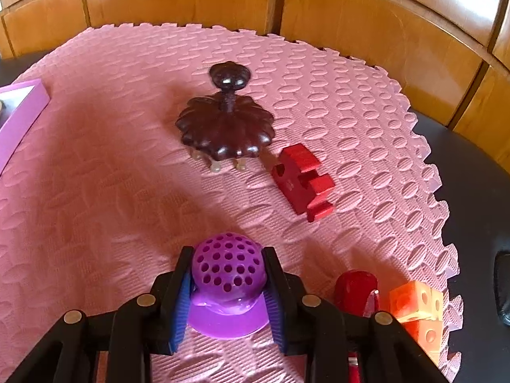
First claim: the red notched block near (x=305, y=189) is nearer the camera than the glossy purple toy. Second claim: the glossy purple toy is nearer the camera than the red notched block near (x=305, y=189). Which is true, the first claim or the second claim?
the second claim

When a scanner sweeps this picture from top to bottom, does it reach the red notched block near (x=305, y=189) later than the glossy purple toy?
no

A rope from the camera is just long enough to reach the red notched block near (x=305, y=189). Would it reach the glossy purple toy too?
yes

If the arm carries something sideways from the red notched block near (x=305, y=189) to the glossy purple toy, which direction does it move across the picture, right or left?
left

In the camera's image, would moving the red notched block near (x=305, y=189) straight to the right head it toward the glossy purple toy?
no

